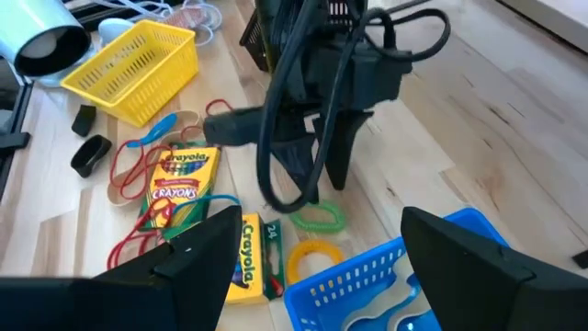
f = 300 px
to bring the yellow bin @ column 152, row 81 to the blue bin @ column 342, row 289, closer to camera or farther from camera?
Closer

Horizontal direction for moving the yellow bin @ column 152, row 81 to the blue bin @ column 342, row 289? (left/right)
Right

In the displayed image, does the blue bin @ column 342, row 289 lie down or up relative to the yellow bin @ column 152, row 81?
Down

